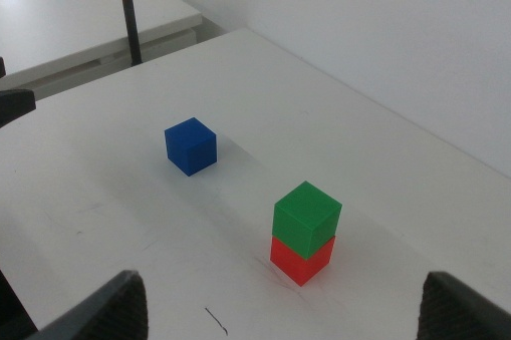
L/R offset from the fingertips to the red block ... right by 34 mm
gripper approach offset of the green cube ... 319 mm
fingers to the red block forward along the tool axis ... 332 mm
